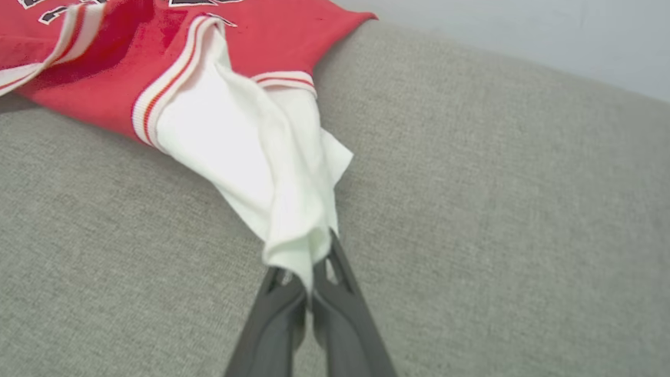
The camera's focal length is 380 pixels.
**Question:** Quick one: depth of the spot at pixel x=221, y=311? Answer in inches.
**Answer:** 6.2 inches

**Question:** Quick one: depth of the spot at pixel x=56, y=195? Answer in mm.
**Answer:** 179 millimetres

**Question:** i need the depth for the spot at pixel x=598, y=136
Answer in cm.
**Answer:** 26.5 centimetres

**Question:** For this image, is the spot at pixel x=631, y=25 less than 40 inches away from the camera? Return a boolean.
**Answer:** True

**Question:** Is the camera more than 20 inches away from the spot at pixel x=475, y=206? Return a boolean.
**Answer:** False

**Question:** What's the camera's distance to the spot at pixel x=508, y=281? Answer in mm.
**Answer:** 184 millimetres

